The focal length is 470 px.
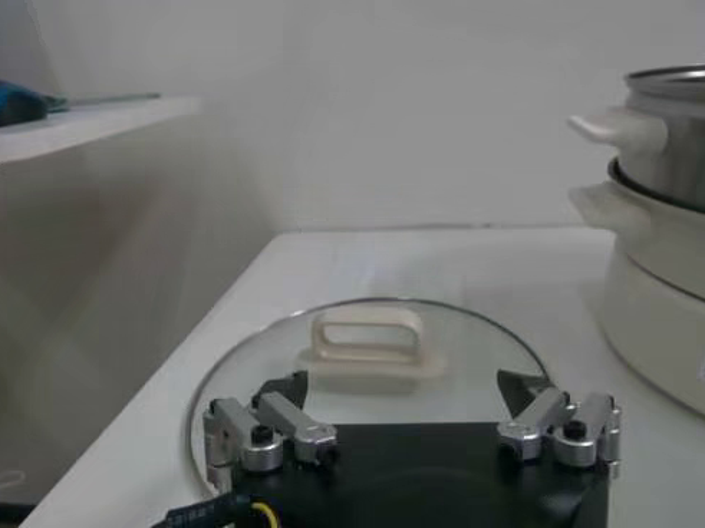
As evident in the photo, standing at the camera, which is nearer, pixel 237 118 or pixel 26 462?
pixel 237 118

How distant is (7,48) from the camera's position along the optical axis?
0.697 m

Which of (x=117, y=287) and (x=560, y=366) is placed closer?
(x=560, y=366)

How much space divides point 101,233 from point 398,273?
521mm

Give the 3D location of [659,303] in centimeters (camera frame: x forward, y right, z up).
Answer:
(31.4, 21.4, -2.7)

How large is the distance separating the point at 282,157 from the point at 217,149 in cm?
9.7

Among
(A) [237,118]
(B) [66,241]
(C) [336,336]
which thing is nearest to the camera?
(C) [336,336]

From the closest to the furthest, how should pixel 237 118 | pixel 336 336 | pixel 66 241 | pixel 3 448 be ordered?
pixel 336 336 < pixel 237 118 < pixel 66 241 < pixel 3 448

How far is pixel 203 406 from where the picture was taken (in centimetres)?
37.4

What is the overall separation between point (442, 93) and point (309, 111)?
18.5 centimetres

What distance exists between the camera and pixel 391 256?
619 mm

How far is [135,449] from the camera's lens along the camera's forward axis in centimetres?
34.2

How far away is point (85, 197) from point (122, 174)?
0.082 meters

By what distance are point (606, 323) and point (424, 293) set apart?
0.618ft

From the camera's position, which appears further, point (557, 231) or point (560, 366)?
point (557, 231)

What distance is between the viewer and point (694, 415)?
0.315 m

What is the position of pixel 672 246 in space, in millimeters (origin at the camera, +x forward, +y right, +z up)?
(295, 210, 12)

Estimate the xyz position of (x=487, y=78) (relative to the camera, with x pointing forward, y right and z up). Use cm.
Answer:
(60.6, 17.7, 24.2)

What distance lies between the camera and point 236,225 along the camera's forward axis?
29.61 inches

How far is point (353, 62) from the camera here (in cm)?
62.8

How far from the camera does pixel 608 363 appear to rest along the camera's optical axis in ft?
1.233

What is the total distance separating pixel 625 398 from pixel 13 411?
44.72 inches

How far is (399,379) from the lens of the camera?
0.383 metres
